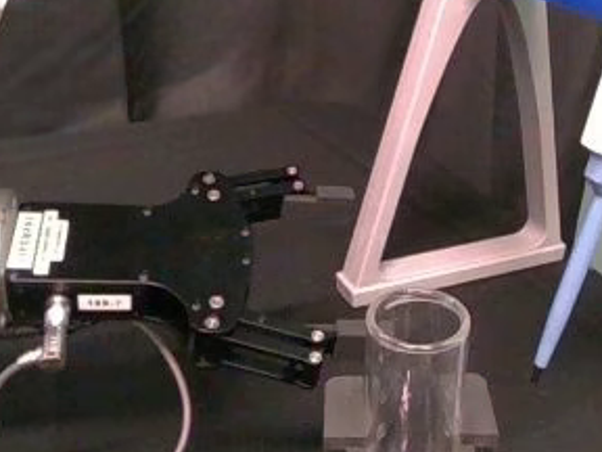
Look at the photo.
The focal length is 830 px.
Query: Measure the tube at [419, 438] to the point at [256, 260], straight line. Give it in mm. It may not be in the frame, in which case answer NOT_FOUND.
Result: About 421 mm apart.
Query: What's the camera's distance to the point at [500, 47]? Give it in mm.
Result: Its depth is about 830 mm.
